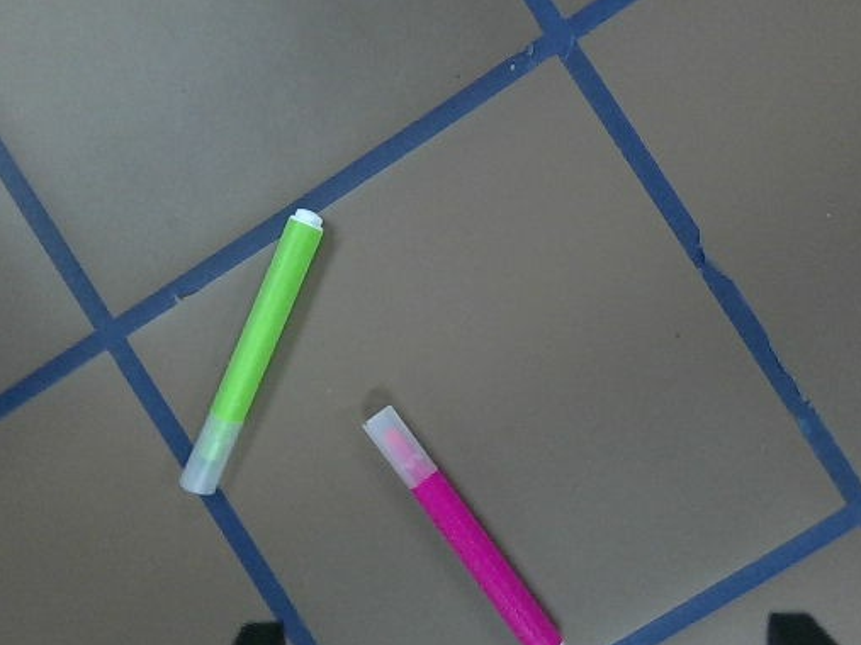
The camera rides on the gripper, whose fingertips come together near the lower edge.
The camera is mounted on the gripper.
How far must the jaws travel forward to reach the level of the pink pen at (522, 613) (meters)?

0.169

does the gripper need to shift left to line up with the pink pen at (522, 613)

no

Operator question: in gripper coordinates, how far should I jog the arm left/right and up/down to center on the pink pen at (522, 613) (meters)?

0.012 to the right; 0.073 down

